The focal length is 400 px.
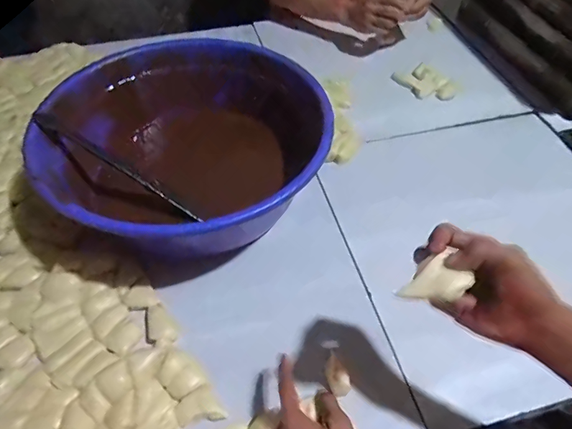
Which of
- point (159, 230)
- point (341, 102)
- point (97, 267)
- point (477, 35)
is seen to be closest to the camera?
point (159, 230)

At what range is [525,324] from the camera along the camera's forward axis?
332 millimetres

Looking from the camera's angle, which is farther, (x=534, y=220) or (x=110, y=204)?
(x=534, y=220)

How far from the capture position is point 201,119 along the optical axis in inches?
29.40

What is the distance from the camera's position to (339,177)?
31.27 inches

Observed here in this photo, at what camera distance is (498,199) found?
27.95 inches

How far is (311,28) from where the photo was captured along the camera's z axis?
106.5 centimetres

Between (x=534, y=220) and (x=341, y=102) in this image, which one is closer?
(x=534, y=220)

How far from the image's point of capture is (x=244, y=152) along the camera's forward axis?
0.765 m

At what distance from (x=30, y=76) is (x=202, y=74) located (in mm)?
447

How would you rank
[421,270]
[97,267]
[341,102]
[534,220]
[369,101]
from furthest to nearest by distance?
1. [369,101]
2. [341,102]
3. [534,220]
4. [97,267]
5. [421,270]

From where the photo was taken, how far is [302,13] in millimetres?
1031

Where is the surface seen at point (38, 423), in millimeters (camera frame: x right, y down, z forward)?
(-271, 229, 439)

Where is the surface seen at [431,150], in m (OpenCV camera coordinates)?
(0.269, -0.118, 0.743)

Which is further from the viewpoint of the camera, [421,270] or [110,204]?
[110,204]

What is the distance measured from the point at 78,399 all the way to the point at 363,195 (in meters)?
0.569

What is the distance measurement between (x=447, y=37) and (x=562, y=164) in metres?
0.490

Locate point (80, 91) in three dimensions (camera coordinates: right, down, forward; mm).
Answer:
(-322, -192, 628)

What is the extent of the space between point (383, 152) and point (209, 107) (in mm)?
341

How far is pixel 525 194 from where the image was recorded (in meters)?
0.698

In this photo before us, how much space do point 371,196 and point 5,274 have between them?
61.5 centimetres

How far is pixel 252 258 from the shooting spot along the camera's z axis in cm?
65.8

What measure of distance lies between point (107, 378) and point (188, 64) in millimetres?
519
